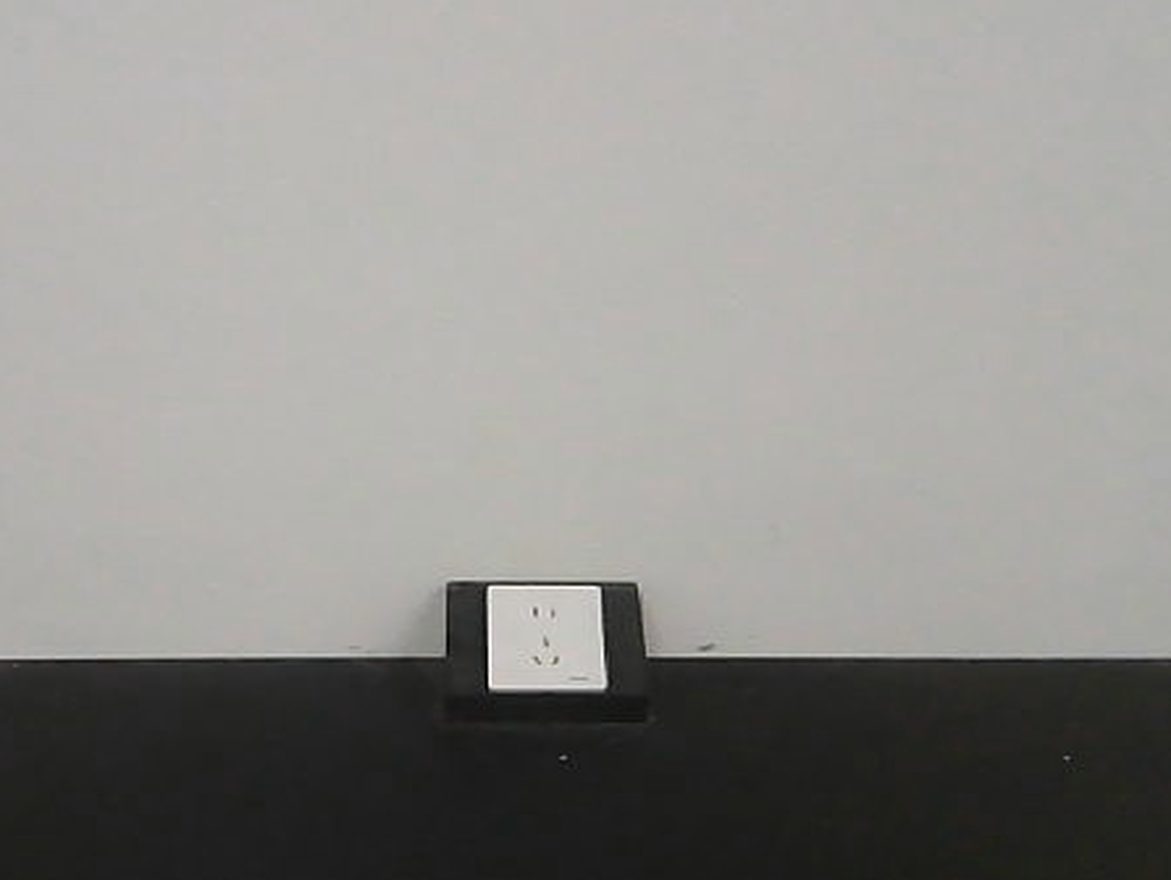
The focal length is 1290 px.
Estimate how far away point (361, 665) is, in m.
1.009
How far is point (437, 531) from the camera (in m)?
0.971
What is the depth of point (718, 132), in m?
0.849
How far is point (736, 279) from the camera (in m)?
0.887
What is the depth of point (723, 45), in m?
0.828
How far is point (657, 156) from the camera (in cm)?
85.4
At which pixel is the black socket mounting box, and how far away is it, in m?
(468, 694), 0.925 m
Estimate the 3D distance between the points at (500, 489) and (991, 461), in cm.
36.3
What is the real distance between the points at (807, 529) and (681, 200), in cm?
26.3
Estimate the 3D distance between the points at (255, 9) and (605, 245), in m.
0.271
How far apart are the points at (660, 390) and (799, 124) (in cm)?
19.8
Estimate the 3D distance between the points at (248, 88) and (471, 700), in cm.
44.0
